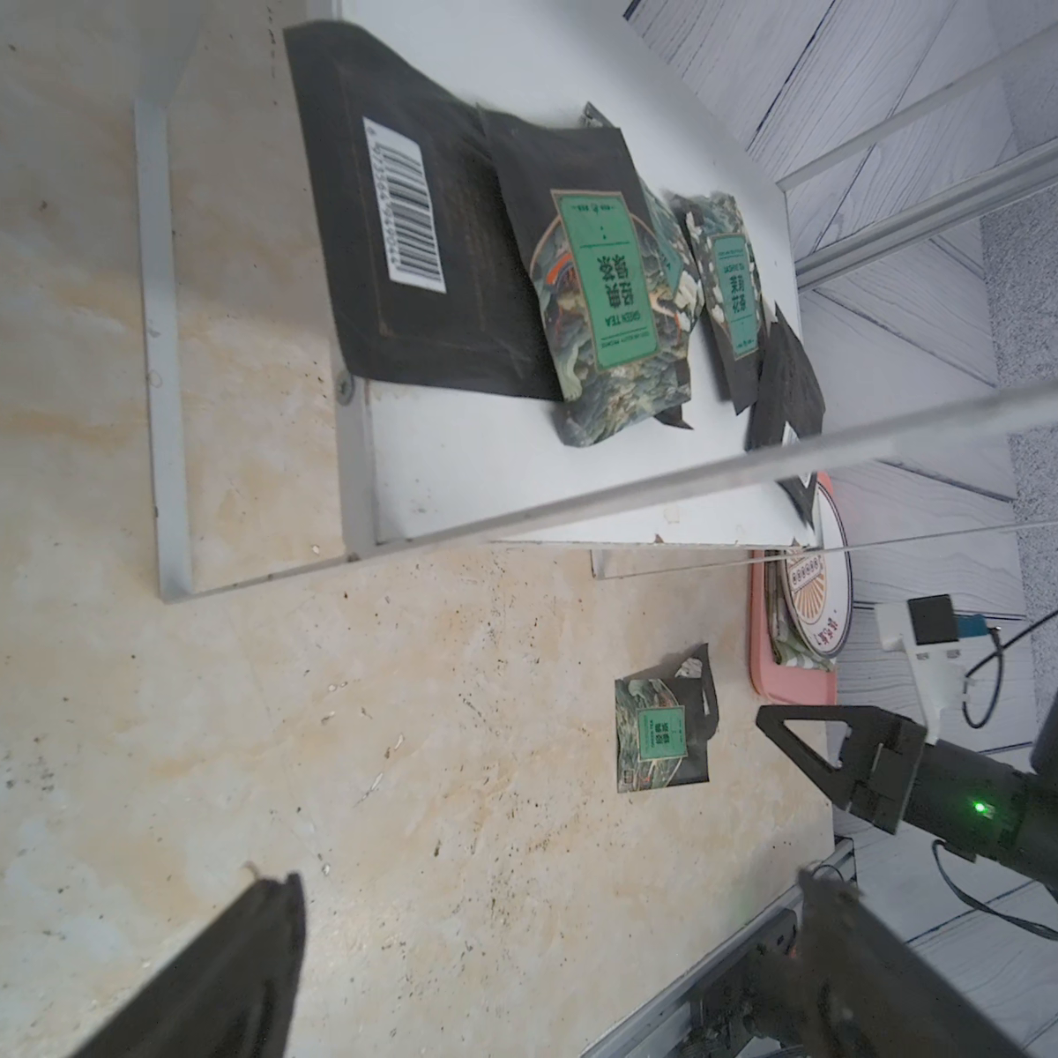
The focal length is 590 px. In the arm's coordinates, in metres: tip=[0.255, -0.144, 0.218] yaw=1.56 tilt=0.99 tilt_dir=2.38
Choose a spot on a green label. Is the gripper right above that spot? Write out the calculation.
Green label: at (592, 214)
Going straight down, the gripper lands at: (154, 770)
Offset right in the picture ≈ 0.055 m
Offset up in the picture ≈ 0.165 m
Picture right, in the arm's axes = (cos(yaw), sin(yaw)) = (cos(1.56), sin(1.56)) = (0.011, 1.000)
Picture up, in the arm's axes = (-sin(yaw), cos(yaw)) = (-1.000, 0.011)
Move = offset right * picture right + offset up * picture up = 0.055 * (0.011, 1.000) + 0.165 * (-1.000, 0.011) = (-0.164, 0.057) m
Target = tip + move = (0.255, -0.144) + (-0.164, 0.057) = (0.091, -0.087) m
Distance to move = sqrt((-0.164)^2 + 0.057^2) = 0.174 m
Lined up (within 0.02 m)? 0.174 >= 0.02, so no
